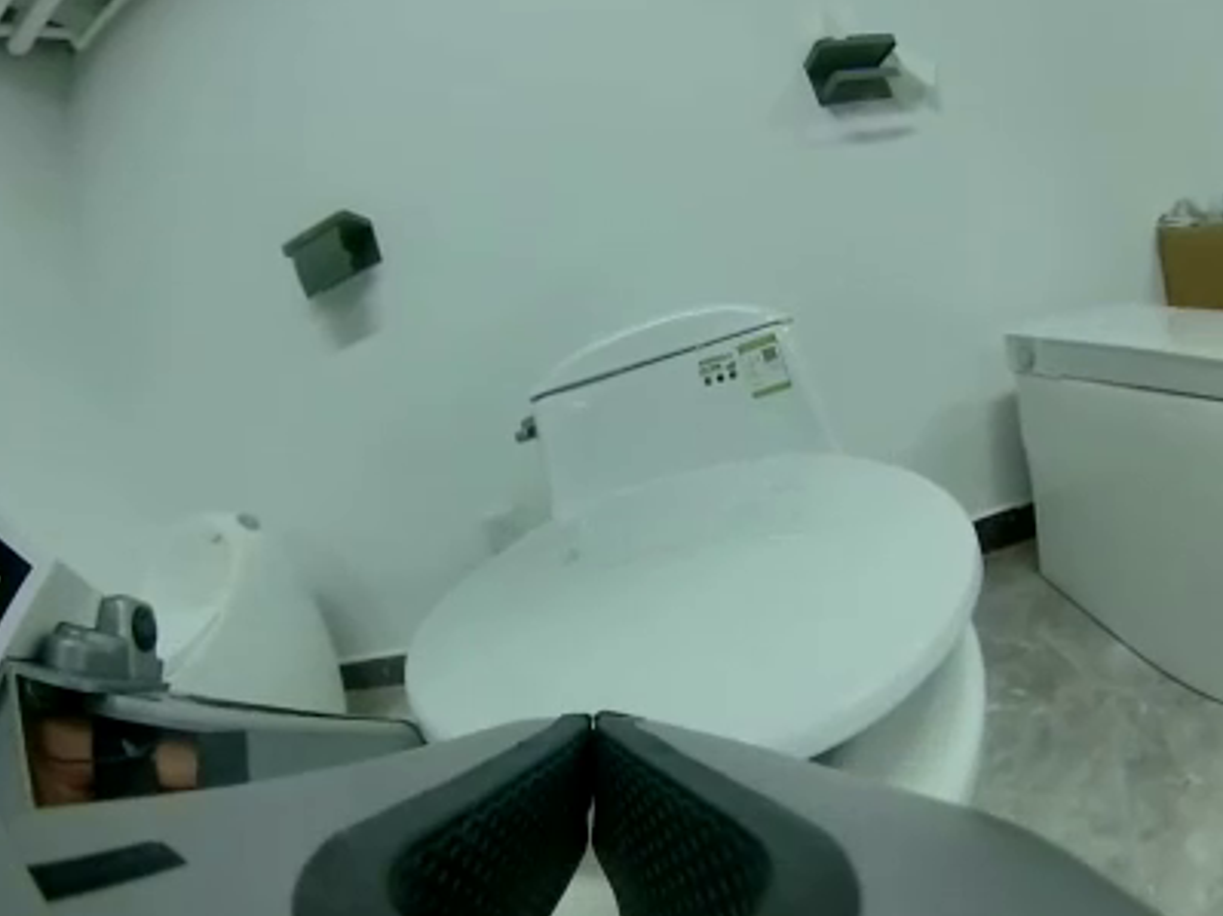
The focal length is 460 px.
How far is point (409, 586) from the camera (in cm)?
109.8
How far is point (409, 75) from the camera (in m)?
0.808
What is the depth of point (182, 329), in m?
1.031
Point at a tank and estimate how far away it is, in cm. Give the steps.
Position in the image: (672, 408)
Endpoints: (535, 435), (794, 372)
Apparent size = sqrt((794 - 535)^2 + (435 - 372)^2) = 267 px
Actual size ≈ 34.9 cm
Depth = focal length * actual size / apparent size = 460 * 34.9 / 267 = 60.1 cm
